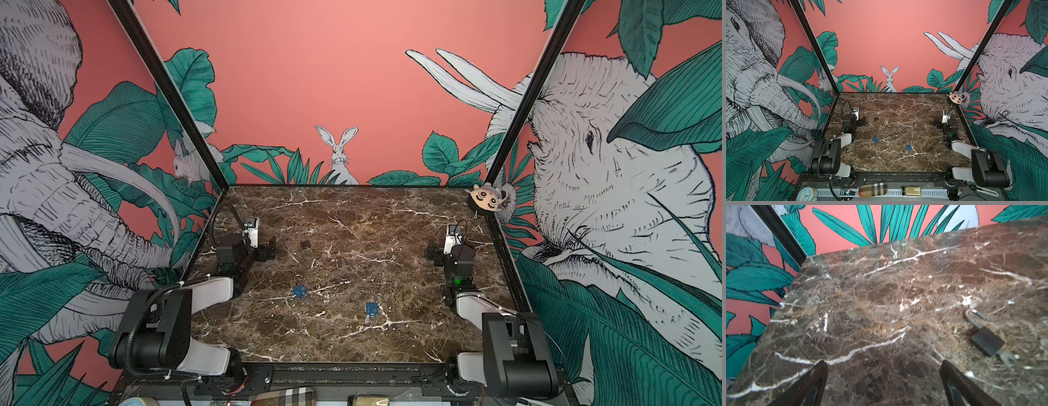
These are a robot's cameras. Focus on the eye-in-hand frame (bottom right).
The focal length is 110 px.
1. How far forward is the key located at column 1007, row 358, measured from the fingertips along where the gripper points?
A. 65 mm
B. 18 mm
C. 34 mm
C
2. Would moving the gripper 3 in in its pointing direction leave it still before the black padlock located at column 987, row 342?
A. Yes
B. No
B
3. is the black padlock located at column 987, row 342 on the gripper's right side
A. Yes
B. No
A
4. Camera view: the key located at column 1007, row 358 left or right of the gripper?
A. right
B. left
A
